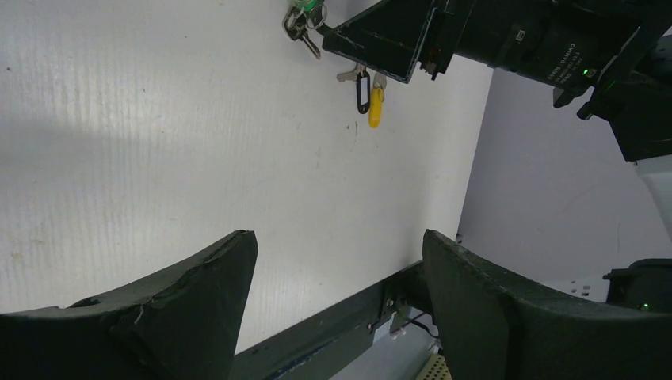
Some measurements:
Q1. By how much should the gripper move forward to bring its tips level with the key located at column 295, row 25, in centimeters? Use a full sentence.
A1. Along the gripper's pointing direction, the key located at column 295, row 25 lies ahead of the fingertips by 21.9cm.

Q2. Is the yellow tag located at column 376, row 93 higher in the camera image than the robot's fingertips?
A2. Yes.

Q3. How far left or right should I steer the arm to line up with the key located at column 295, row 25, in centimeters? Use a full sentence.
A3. The left/right displacement of the key located at column 295, row 25 relative to the tool tip is 3.8cm left.

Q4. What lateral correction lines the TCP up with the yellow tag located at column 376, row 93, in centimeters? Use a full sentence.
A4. The lateral offset of the yellow tag located at column 376, row 93 from the gripper fingertips is 4.5cm right.

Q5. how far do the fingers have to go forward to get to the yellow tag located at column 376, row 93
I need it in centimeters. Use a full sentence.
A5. Looking down the gripper's axis, the fingertips are behind the yellow tag located at column 376, row 93 by 27.8cm.

